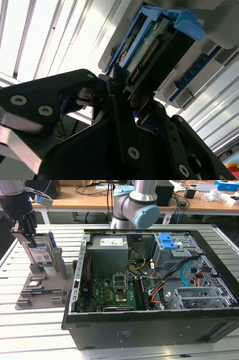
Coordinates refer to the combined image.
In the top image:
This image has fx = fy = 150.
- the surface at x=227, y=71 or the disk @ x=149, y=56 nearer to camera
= disk @ x=149, y=56
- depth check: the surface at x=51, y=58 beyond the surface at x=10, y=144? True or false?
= True.
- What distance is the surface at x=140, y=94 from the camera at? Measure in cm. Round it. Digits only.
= 12
